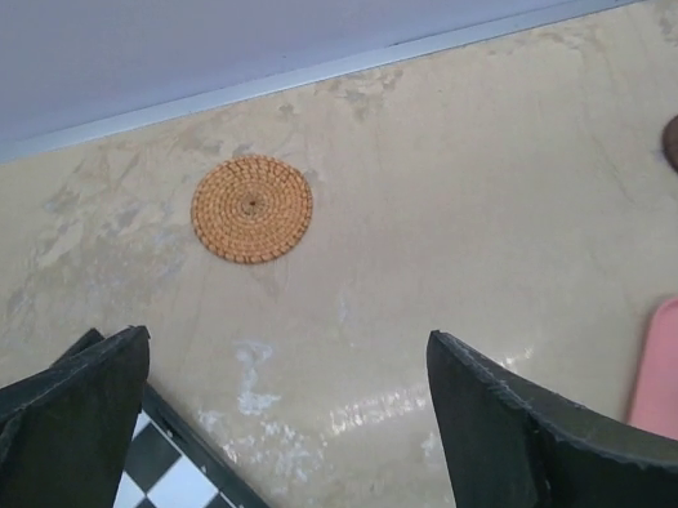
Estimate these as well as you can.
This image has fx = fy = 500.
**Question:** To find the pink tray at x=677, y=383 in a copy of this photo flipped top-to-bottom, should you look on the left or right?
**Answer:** right

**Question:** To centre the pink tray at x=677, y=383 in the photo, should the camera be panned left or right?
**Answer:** right

